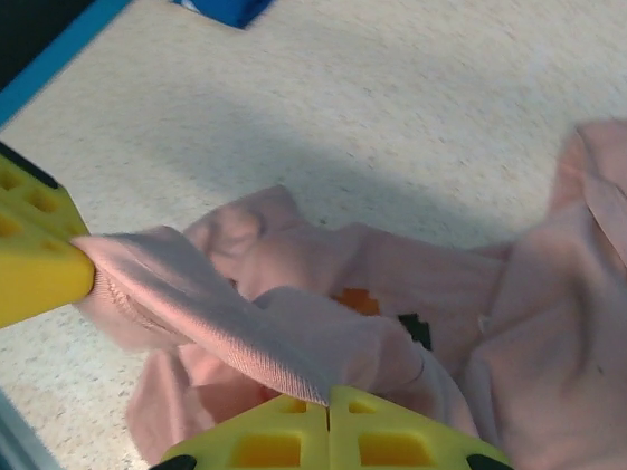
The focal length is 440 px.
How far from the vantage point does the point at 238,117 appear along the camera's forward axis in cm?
46.0

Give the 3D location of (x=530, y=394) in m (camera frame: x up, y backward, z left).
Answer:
(-0.095, -0.252, -0.128)

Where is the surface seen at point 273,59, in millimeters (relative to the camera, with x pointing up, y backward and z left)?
(194, -488, 44)

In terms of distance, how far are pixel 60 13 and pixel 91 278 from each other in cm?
67.1

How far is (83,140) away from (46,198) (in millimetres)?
412

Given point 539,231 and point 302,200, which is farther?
point 302,200

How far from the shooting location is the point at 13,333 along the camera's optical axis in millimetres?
409

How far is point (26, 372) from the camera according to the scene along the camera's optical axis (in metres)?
0.385

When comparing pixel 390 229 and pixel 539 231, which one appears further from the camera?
pixel 390 229

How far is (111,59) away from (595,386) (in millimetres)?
619

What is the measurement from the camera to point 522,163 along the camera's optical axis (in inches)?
13.79

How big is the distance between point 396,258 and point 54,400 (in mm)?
308

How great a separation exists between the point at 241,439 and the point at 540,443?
238 mm

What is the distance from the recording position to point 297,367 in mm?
87

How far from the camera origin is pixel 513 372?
261mm

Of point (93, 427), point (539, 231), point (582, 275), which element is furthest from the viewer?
point (93, 427)

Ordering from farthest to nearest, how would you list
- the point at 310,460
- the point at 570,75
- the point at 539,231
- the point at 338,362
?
1. the point at 570,75
2. the point at 539,231
3. the point at 338,362
4. the point at 310,460

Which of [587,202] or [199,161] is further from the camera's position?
[199,161]

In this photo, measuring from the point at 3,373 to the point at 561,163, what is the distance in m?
0.508

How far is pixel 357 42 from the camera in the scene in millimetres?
465

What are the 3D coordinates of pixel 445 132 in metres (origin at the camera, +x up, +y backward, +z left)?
(0.090, -0.384, -0.116)

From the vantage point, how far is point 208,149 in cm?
45.1

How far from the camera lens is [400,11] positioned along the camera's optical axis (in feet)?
1.540
